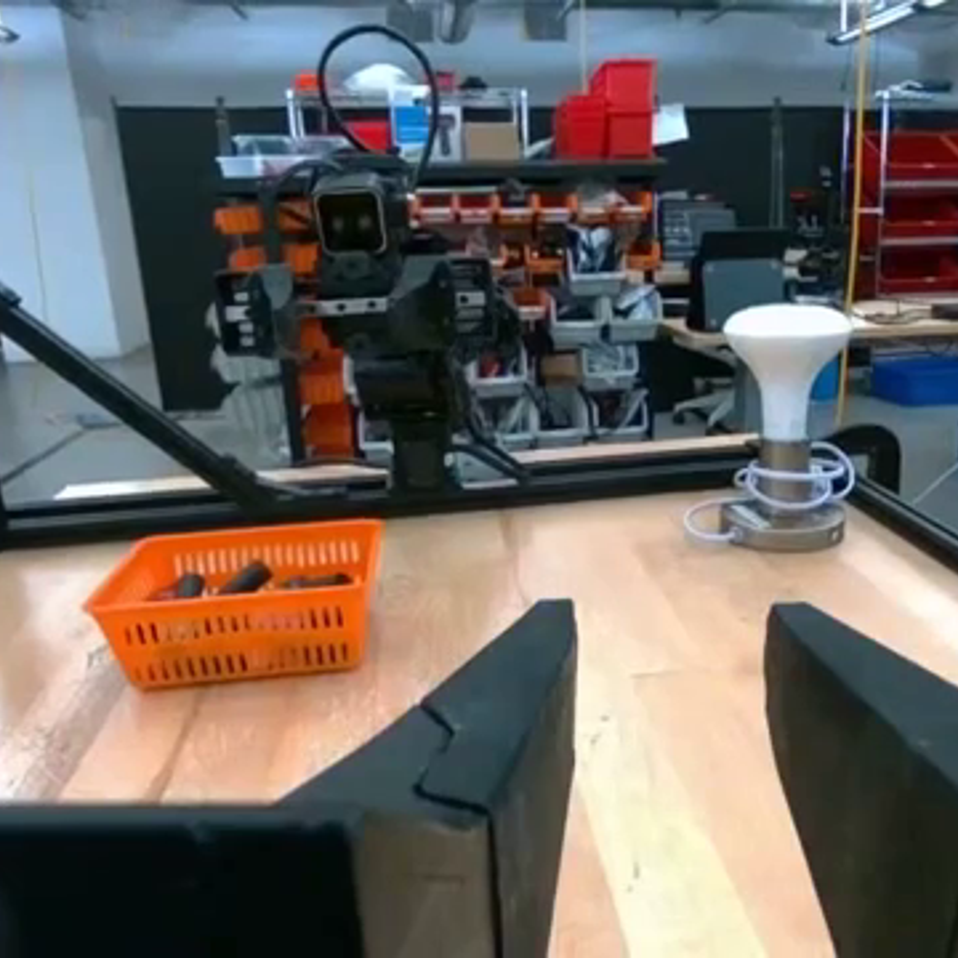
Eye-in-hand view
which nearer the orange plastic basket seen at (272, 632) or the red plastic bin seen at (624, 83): the orange plastic basket
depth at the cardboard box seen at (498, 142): 227.5 centimetres
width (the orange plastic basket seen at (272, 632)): 14.1 centimetres
